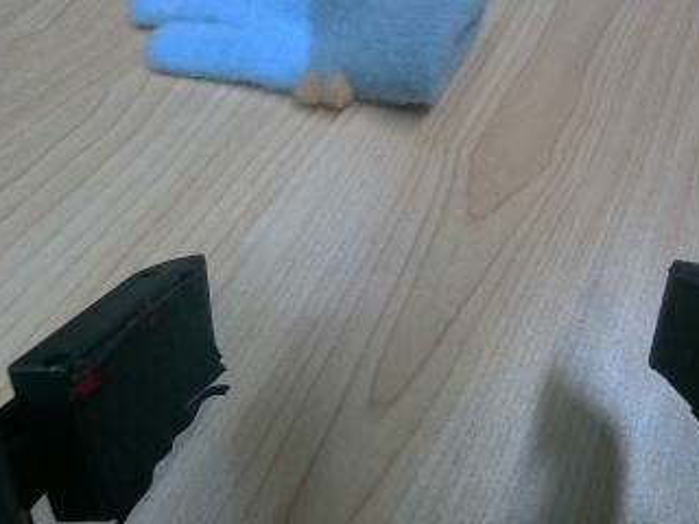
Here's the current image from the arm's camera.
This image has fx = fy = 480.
What's the depth to point (527, 284) (inches)? Just the number.
Answer: 4.7
closer to camera: point (18, 171) or point (344, 372)?
Answer: point (344, 372)
Compute the depth of point (95, 232) in camera coordinates. Measure in inches. Just the number.
Answer: 5.4
Which of the two, point (302, 311) or point (175, 197), is further from the camera?
Answer: point (175, 197)
How far does point (527, 208) lie from the point of view of this shot (inches)? Just the number.
Answer: 5.2
How distant is point (527, 284) from point (175, 197) (inches)? Just the number.
Answer: 4.0
Could you tell me how far apart point (18, 171) and point (95, 232) really are (inches)? Just the number.
Answer: 1.5
